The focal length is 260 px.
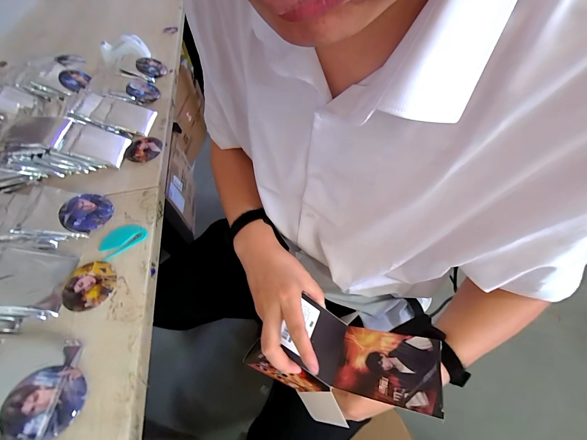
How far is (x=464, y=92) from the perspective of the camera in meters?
0.165

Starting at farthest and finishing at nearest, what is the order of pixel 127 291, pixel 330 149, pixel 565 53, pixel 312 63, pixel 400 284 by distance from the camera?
pixel 400 284 → pixel 127 291 → pixel 330 149 → pixel 312 63 → pixel 565 53

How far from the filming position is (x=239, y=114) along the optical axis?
0.366 meters

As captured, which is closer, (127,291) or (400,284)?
(127,291)

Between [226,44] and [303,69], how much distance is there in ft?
0.450

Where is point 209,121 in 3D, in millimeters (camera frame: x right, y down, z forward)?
(-144, -170, 451)

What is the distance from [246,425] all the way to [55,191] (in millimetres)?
884

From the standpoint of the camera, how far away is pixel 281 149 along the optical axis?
0.307 meters

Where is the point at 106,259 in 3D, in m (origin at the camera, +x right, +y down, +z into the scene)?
(-0.286, 0.060, 0.402)

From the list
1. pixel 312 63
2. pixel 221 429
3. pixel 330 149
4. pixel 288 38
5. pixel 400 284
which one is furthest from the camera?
pixel 221 429

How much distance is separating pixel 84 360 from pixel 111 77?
648mm

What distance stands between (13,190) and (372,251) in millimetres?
640

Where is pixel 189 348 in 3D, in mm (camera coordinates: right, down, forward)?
(-373, 462, 947)

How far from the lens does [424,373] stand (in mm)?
306

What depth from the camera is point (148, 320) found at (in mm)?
365

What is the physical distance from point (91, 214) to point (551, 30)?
0.567m

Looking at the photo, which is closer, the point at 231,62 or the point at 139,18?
the point at 231,62

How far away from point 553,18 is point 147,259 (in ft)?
1.576

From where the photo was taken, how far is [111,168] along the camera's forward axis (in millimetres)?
517

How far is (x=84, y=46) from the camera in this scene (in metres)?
0.975

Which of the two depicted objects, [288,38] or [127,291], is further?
[127,291]

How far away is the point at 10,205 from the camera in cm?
41.8

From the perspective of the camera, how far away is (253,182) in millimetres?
425
